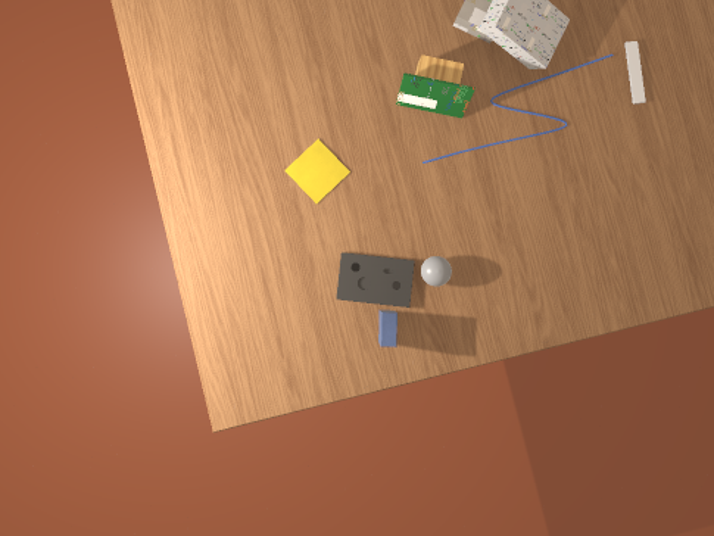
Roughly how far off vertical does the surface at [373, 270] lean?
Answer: Approximately 89 deg
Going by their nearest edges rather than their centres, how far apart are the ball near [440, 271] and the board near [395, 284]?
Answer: Approximately 11 mm
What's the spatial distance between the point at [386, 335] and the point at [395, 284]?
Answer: Approximately 87 mm
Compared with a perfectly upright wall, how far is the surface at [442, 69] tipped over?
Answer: Approximately 90 deg
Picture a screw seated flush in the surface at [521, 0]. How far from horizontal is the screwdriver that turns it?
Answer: Approximately 60 deg
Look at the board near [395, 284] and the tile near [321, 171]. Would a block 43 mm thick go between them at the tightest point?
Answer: Yes
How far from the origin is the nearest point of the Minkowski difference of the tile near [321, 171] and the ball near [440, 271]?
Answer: Approximately 166 mm
